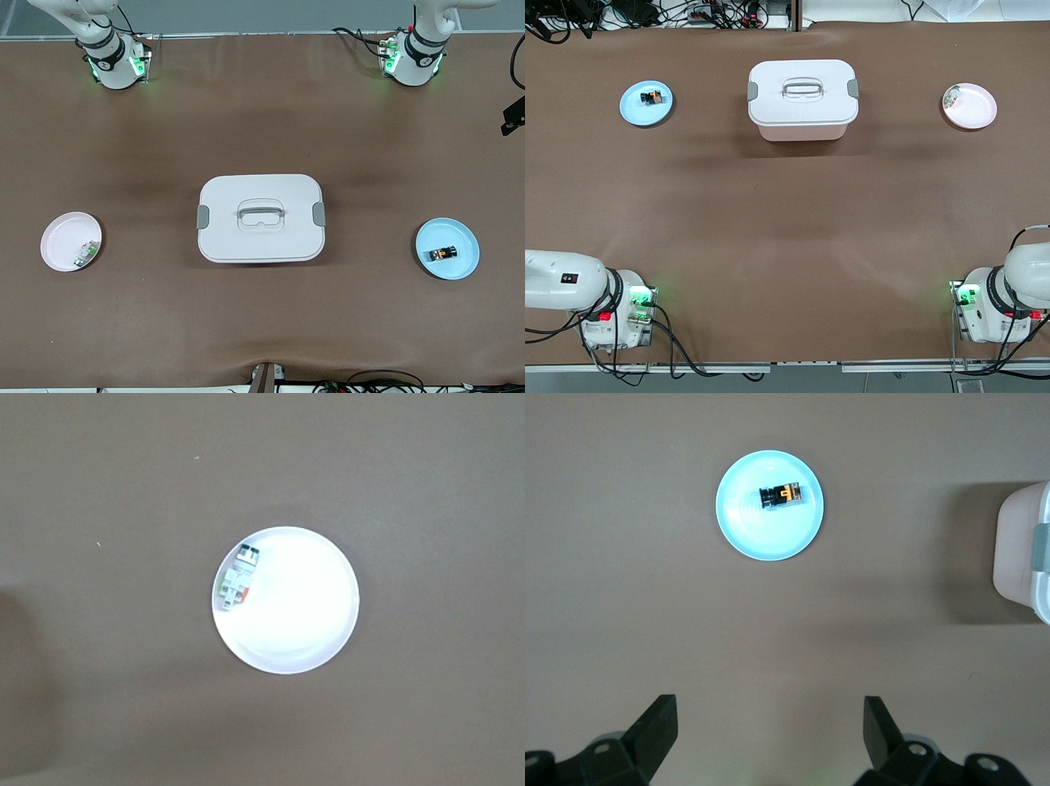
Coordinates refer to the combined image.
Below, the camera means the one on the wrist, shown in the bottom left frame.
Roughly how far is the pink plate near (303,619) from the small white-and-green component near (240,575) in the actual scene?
3.9 inches.

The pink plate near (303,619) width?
7.3 inches.

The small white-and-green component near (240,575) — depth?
22.9 inches.

